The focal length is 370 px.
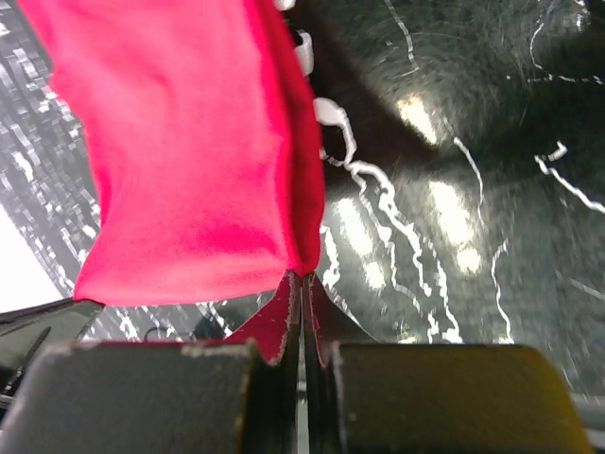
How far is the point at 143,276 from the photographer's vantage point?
0.24 meters

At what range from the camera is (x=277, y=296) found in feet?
0.38

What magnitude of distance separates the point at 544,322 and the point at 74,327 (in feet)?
1.01

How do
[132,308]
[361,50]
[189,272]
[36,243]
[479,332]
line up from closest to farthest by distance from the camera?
1. [361,50]
2. [479,332]
3. [189,272]
4. [132,308]
5. [36,243]

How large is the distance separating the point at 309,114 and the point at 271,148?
25mm

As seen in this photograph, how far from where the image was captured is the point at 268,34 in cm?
17.6

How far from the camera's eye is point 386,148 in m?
0.18

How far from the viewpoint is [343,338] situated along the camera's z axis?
0.270ft

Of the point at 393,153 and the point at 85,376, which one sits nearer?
the point at 85,376

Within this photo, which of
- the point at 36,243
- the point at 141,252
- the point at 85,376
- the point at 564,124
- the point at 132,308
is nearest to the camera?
the point at 85,376

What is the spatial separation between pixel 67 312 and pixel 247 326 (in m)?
0.25

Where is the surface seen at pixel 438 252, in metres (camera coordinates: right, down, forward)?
(0.066, 0.011, 0.185)

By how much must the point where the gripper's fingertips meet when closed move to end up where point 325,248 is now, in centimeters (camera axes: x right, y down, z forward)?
(1.4, -0.9, 8.1)

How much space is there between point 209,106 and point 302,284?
5.16 inches

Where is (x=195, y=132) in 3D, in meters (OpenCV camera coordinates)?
(-0.066, -0.058, 0.220)

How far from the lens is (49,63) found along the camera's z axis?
0.33m

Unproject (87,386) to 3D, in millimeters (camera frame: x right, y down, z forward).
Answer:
(-19, 14, 32)

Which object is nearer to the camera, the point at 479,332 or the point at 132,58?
the point at 479,332

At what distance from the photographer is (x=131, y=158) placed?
26.0 cm

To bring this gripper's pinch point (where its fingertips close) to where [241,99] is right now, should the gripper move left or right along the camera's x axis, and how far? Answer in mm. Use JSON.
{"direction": "left", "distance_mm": 33}

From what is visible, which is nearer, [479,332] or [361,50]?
[361,50]

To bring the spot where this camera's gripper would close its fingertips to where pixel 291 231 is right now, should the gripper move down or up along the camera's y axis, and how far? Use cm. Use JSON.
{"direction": "up", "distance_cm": 1.9}

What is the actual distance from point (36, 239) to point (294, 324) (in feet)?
2.26

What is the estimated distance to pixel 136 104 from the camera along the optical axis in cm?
24.0

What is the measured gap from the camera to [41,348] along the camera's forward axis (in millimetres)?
263

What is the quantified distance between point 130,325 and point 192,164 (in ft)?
1.29

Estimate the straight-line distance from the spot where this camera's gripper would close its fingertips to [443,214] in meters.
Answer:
0.08
